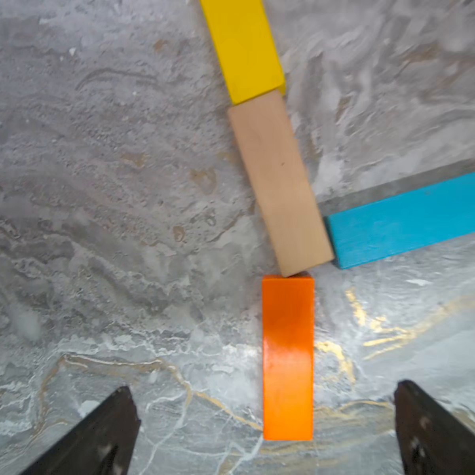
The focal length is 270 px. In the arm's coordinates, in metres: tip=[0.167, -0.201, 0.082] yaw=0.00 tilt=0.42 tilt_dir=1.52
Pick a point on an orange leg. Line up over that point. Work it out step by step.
Orange leg: pixel (288, 357)
Where the gripper would land: (263, 336)
Offset right in the image ~ 0.014 m
Offset up in the image ~ -0.011 m
Image right, in the arm's axes = (cos(yaw), sin(yaw)) = (cos(0.00), sin(0.00)) = (1.000, 0.000)
Image up, in the arm's axes = (-sin(yaw), cos(yaw)) = (0.000, 1.000)
Move = offset right * image right + offset up * image up = 0.014 * (1.000, 0.000) + (-0.011) * (0.000, 1.000) = (0.014, -0.011) m
Target = tip + move = (0.167, -0.201) + (0.014, -0.011) = (0.181, -0.212) m
Distance to move = sqrt(0.014**2 + (-0.011)**2) = 0.018 m
Already lined up (within 0.02 m)? 0.018 < 0.02, so yes
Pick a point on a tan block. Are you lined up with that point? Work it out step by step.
Tan block: pixel (278, 181)
Where the gripper would land: (263, 336)
Offset right in the image ~ 0.009 m
Offset up in the image ~ 0.078 m
Image right, in the arm's axes = (cos(yaw), sin(yaw)) = (cos(0.00), sin(0.00)) = (1.000, 0.000)
Image up, in the arm's axes = (-sin(yaw), cos(yaw)) = (0.000, 1.000)
Move = offset right * image right + offset up * image up = 0.009 * (1.000, 0.000) + 0.078 * (0.000, 1.000) = (0.009, 0.078) m
Target = tip + move = (0.167, -0.201) + (0.009, 0.078) = (0.176, -0.123) m
Distance to move = sqrt(0.009**2 + 0.078**2) = 0.079 m
Lined up (within 0.02 m)? 0.079 >= 0.02, so no
